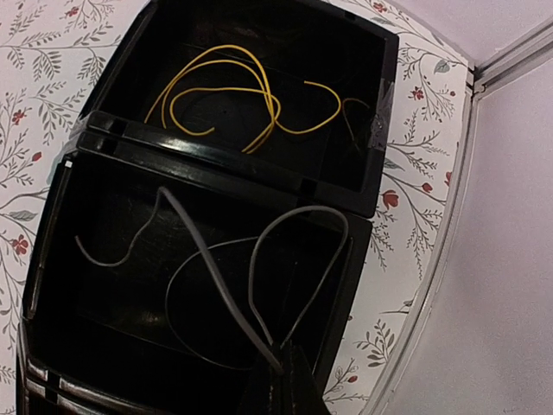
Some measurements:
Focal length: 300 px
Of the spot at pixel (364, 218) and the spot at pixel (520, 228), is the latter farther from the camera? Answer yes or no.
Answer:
Yes
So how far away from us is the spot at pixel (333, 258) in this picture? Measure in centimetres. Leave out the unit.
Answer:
14
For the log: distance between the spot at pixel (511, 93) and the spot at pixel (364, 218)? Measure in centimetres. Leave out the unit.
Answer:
31
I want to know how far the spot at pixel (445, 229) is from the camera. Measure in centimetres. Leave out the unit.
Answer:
26
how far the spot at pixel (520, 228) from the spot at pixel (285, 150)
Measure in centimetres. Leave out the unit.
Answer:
22
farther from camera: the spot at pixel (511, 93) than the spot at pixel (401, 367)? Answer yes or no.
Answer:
Yes
